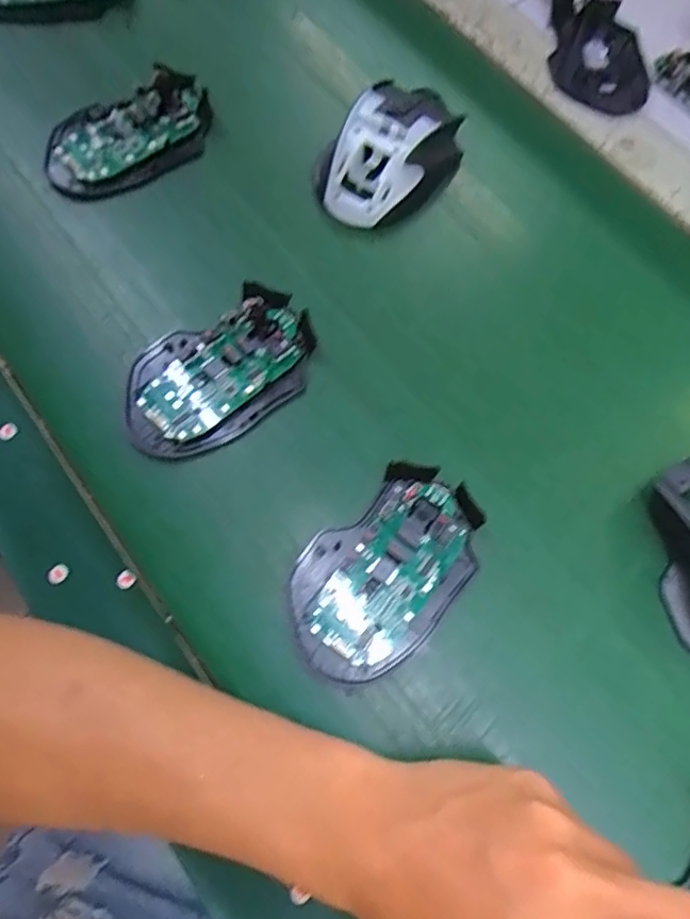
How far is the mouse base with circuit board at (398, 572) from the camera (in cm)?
30.8
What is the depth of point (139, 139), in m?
0.388
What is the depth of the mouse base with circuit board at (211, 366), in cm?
34.2
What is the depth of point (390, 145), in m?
0.378
